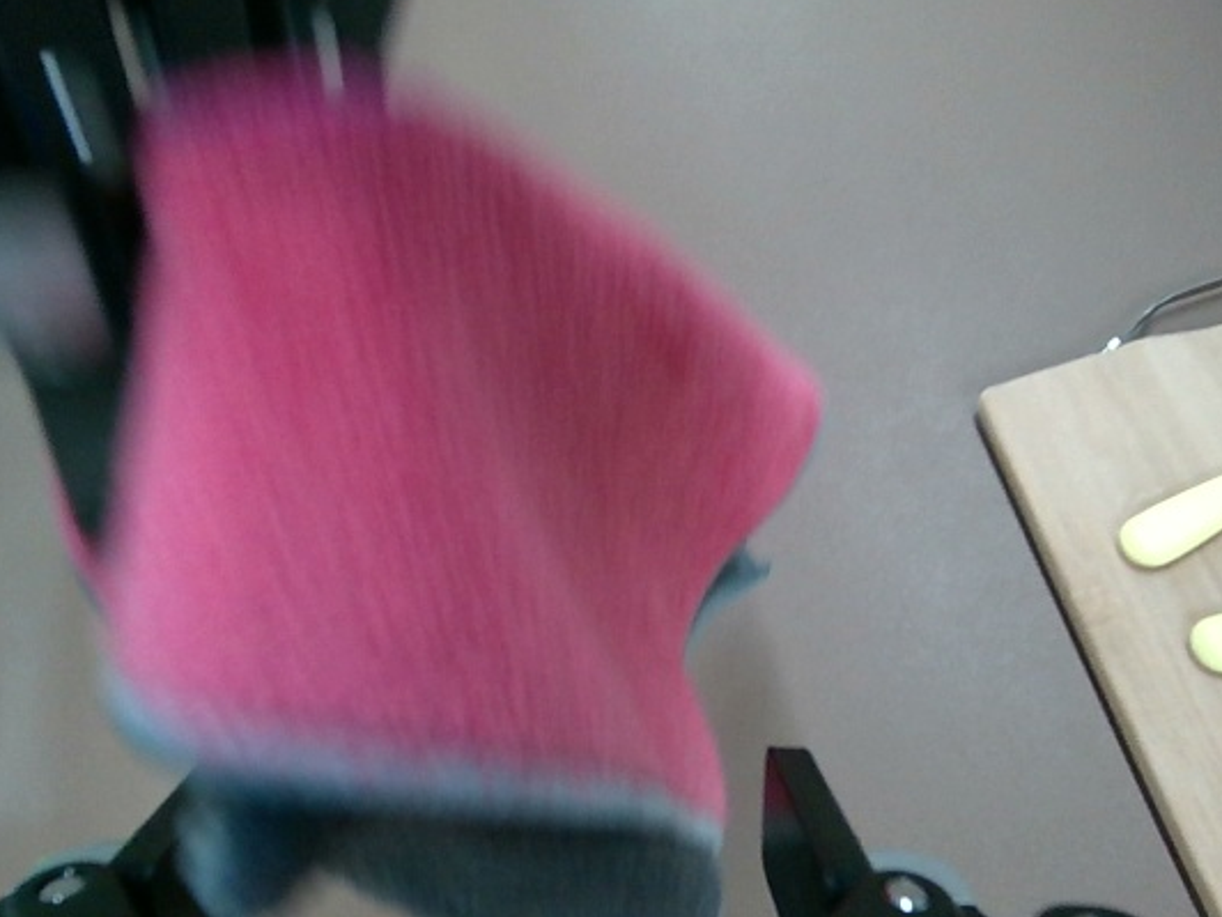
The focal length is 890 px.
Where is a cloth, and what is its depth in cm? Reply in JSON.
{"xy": [453, 442], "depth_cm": 10.4}
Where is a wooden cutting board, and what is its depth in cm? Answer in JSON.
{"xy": [1103, 435], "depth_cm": 38.4}
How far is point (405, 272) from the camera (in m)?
0.11
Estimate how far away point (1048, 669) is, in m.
0.36
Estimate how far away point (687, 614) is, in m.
0.13
